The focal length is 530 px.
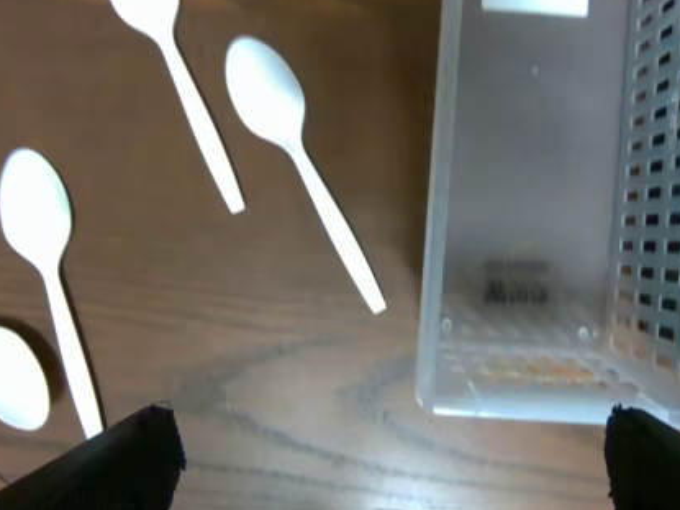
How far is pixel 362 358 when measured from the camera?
0.987 feet

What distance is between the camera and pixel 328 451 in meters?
0.30

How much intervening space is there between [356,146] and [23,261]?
0.637 ft

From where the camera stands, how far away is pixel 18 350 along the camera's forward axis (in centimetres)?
30.7

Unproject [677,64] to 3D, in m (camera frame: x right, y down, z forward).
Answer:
(0.170, -0.096, 0.252)

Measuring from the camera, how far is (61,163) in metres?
0.30

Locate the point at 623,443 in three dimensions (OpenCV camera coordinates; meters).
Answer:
(0.048, 0.032, 0.086)

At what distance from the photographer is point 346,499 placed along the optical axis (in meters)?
0.30

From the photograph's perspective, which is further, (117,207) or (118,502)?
(117,207)

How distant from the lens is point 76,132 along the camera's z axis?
0.30 m

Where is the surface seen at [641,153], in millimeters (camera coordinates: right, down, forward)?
(163, -55, 273)

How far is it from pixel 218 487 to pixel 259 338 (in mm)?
88

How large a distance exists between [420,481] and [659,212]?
0.20 metres

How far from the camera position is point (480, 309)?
29.6cm

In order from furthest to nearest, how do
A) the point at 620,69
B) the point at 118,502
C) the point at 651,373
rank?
the point at 620,69
the point at 651,373
the point at 118,502

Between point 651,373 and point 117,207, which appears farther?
point 117,207

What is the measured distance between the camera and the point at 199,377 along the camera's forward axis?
306mm

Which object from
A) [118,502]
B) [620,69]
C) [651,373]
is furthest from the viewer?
[620,69]

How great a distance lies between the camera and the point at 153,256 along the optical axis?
11.99 inches

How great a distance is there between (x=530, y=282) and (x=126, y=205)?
229mm

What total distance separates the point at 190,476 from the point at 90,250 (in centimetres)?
13.8

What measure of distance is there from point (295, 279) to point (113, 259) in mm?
101
